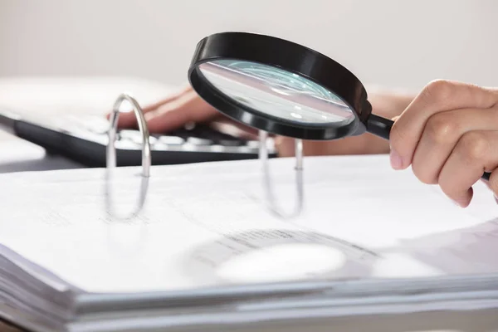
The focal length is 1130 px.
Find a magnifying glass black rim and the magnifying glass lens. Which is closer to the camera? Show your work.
Magnifying glass black rim: at (285, 62), depth ~ 57.1 cm
Magnifying glass lens: at (276, 93), depth ~ 63.8 cm
Compare the depths: 57.1 < 63.8
Answer: magnifying glass black rim
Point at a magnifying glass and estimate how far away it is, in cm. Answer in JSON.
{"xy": [283, 87], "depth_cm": 62.2}
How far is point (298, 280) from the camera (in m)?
0.502
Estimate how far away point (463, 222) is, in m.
0.614
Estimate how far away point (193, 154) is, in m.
0.789
